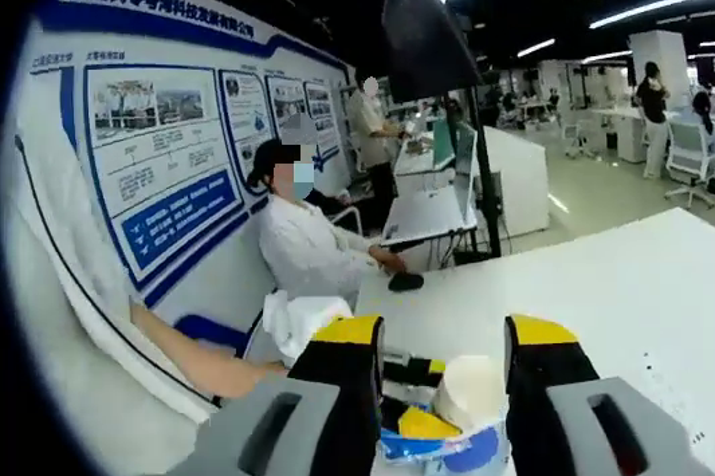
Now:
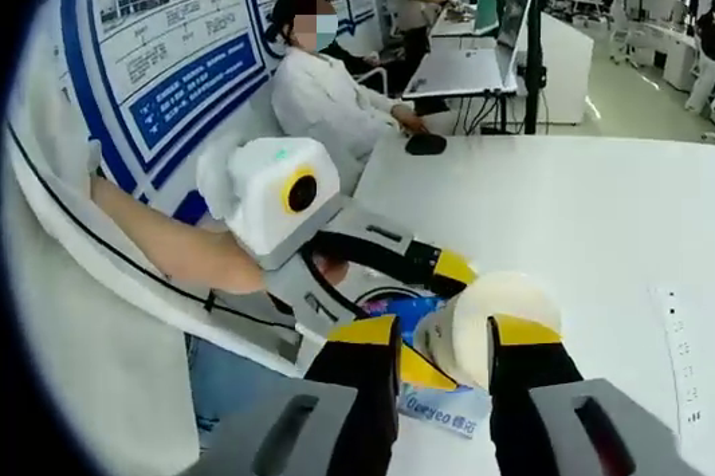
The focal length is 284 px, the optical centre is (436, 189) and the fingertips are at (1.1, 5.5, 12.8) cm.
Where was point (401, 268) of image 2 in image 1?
[404, 376]
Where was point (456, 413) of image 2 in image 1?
out of view
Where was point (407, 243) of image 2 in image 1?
[407, 359]
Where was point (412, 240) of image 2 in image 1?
[410, 357]
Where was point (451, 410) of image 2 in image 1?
out of view
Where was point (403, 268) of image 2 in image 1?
[405, 376]
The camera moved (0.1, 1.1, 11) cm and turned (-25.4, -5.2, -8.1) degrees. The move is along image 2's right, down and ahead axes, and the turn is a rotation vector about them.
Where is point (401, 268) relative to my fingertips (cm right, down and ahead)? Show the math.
Match in image 1: (404, 376)
Lens distortion: too large to triangulate
Depth by eye ≈ 18.5 cm
Right of the camera ≈ -2.4 cm
Down from the camera ≈ 5.4 cm
Offset = (right, down, depth) − fingertips = (-2.4, 5.4, 18.5) − (1.1, 5.5, 12.8) = (-3.5, -0.1, 5.7) cm
Would the fingertips close on that exact spot? no
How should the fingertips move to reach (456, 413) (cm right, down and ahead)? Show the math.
Match in image 1: out of view, so can't triangulate
Depth by eye ≈ 25.9 cm
Right of the camera ≈ 2.4 cm
Down from the camera ≈ 26.8 cm
Offset = (right, down, depth) − fingertips = (2.4, 26.8, 25.9) − (1.1, 5.5, 12.8) = (1.3, 21.3, 13.1) cm
Would the fingertips close on that exact spot? no
